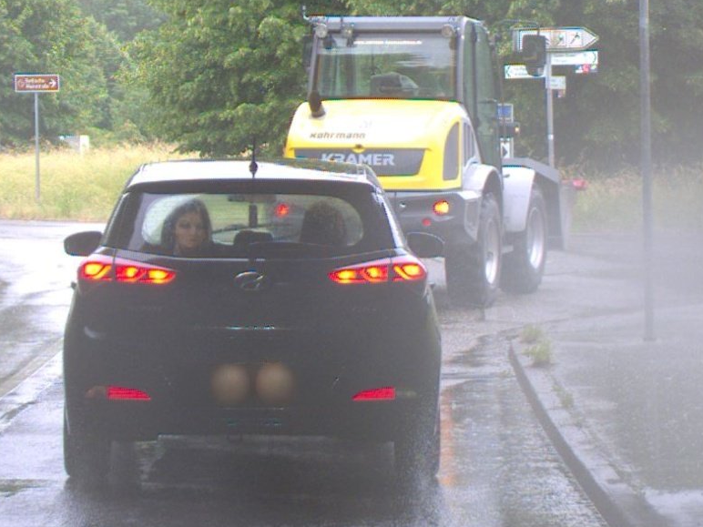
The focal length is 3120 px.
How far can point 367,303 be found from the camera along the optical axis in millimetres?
13415

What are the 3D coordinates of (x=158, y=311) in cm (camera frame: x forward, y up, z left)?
(1347, -21, 83)

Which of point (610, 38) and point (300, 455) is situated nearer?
point (300, 455)

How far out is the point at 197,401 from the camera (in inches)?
525

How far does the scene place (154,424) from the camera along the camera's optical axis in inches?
529

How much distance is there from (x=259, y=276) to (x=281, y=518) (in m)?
1.03

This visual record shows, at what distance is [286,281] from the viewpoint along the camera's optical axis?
1343 cm

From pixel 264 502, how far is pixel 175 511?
40cm

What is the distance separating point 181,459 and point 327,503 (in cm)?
66

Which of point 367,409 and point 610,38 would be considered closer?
point 367,409

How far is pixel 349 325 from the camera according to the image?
44.0ft

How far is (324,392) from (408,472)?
513mm

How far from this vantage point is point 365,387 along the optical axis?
13.3m

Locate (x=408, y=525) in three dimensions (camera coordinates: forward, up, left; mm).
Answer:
(13343, -1109, -242)

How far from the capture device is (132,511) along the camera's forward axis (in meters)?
13.2

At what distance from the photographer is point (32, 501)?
1334cm

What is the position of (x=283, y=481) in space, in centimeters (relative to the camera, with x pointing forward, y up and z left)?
(1351, -94, 30)

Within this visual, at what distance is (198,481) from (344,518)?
650mm

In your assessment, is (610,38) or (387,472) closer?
(387,472)

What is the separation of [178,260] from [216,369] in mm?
545

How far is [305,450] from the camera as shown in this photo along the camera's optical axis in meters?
13.4
